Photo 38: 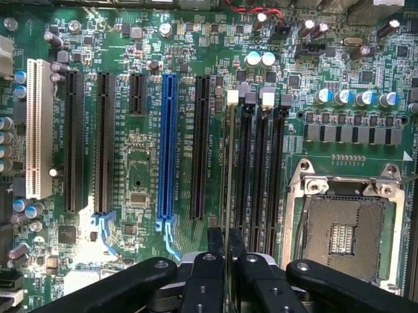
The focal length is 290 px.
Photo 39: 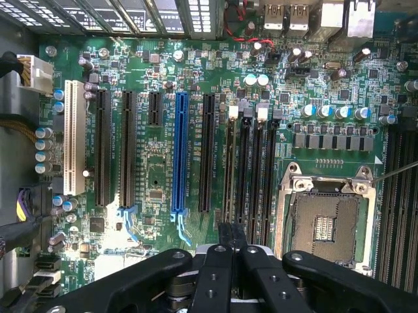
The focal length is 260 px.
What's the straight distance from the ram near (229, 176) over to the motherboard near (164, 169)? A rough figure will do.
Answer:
Best guess: 51 mm.
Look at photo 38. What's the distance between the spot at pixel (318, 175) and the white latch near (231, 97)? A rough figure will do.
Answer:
approx 75 mm
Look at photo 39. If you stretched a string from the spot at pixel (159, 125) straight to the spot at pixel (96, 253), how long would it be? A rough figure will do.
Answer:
Around 117 mm.
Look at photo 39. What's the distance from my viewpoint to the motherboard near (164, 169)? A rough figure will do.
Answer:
Around 202 mm.
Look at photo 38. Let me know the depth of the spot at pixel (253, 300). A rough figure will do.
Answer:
Around 92 mm.
